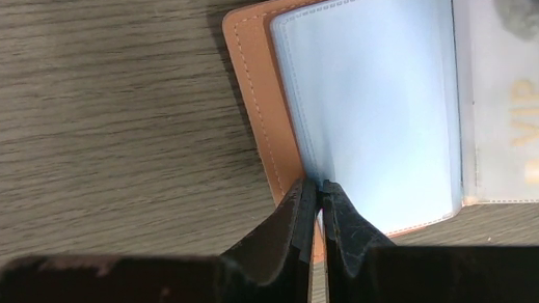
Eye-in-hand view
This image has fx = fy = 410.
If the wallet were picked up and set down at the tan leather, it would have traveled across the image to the left.
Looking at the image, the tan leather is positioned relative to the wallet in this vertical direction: up.
